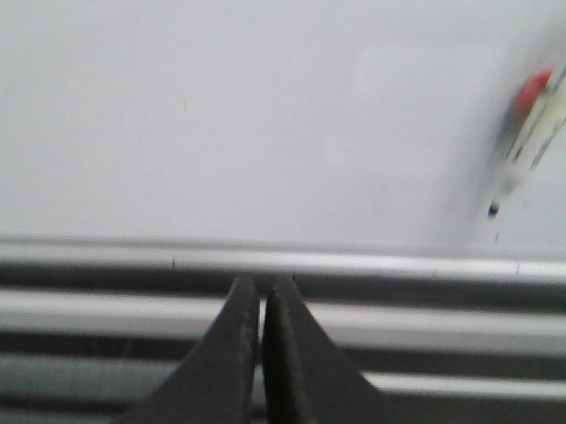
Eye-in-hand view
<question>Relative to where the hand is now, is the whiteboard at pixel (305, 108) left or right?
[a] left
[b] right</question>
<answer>[b]</answer>
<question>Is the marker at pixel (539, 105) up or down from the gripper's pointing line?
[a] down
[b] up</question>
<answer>[b]</answer>
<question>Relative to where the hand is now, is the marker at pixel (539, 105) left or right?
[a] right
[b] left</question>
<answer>[a]</answer>
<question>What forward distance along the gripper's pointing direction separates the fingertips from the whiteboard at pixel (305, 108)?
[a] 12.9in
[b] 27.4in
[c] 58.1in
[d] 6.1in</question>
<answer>[d]</answer>
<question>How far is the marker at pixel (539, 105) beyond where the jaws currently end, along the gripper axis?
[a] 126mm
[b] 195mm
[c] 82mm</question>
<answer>[a]</answer>
